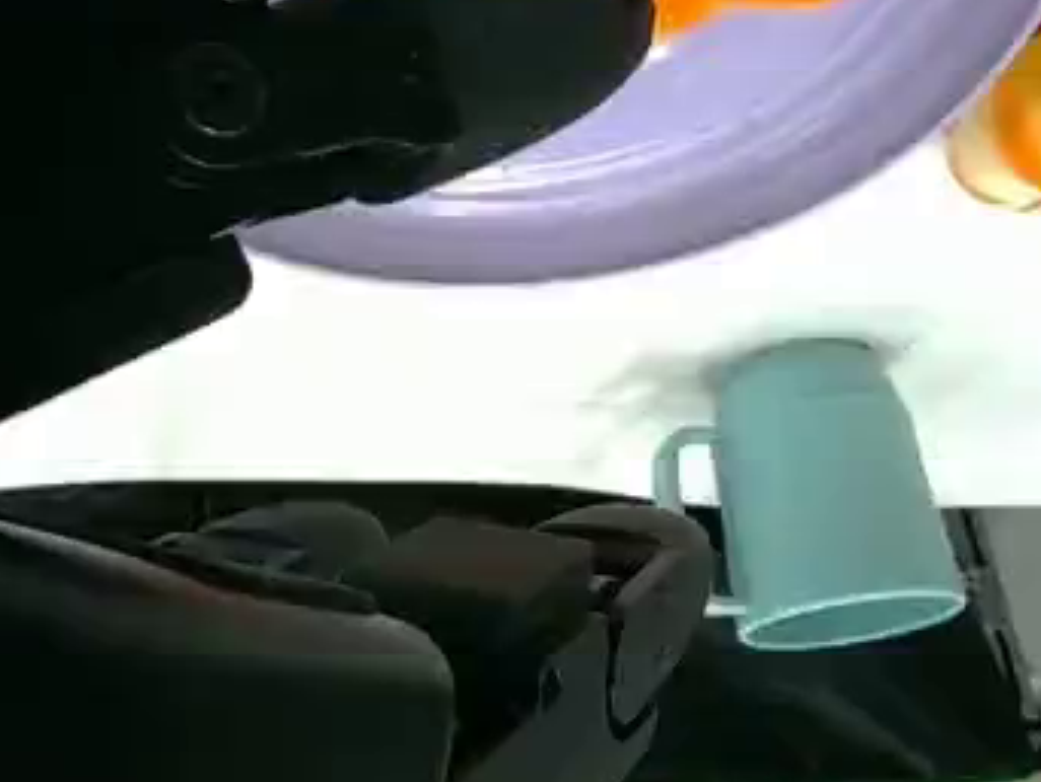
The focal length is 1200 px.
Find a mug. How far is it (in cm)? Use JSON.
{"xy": [838, 552], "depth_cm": 39.5}
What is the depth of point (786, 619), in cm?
43.4
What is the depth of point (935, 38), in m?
0.251
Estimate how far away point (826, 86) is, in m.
0.272
